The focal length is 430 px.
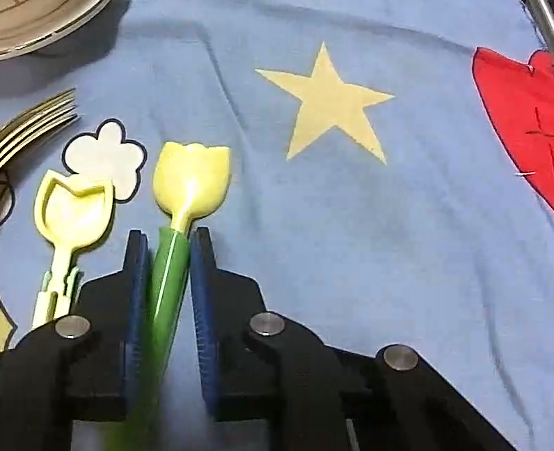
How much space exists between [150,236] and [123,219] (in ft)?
0.04

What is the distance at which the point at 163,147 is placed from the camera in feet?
0.45

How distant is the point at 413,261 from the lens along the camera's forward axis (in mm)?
136

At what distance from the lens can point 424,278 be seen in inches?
5.31

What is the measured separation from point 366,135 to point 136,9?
0.353 ft

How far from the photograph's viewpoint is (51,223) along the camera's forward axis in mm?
124

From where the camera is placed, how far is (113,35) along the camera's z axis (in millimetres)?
152

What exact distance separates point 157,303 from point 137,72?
8.8 cm

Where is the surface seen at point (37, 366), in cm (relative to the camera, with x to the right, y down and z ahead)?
(-4.0, 2.7, 6.6)

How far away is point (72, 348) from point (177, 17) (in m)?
0.14

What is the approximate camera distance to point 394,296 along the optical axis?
0.434 ft

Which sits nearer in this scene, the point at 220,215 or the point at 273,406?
the point at 273,406

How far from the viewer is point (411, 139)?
152 mm

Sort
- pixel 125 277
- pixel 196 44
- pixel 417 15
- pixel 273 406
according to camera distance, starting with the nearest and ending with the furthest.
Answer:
1. pixel 273 406
2. pixel 125 277
3. pixel 196 44
4. pixel 417 15

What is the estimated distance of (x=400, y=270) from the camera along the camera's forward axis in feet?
0.44

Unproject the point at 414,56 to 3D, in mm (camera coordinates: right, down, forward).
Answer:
(62, -67, 166)

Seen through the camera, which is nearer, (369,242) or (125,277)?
(125,277)

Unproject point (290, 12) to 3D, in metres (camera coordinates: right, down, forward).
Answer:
(0.009, -0.087, 0.165)

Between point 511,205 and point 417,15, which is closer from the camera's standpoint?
point 511,205

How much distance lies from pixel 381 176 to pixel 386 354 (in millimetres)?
76

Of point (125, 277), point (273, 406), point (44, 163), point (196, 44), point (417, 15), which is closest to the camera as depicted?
point (273, 406)

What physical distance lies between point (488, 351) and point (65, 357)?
0.13m

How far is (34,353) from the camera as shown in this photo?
0.07 m
